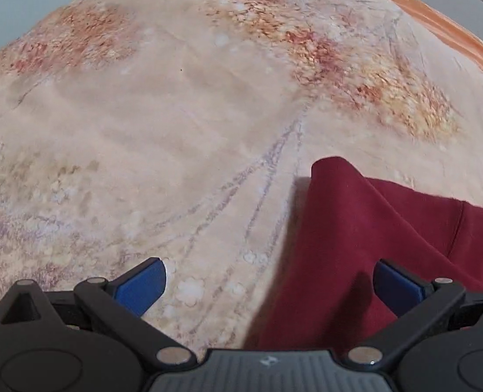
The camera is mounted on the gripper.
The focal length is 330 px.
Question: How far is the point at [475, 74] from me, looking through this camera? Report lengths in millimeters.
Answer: 333 mm

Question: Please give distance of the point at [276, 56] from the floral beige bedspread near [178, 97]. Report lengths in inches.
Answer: 4 in

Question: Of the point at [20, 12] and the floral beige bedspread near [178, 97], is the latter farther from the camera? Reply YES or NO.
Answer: NO

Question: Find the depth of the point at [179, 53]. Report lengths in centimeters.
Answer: 25 cm

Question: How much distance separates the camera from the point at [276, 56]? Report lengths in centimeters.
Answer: 27 cm

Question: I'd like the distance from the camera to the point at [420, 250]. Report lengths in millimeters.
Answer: 184 mm

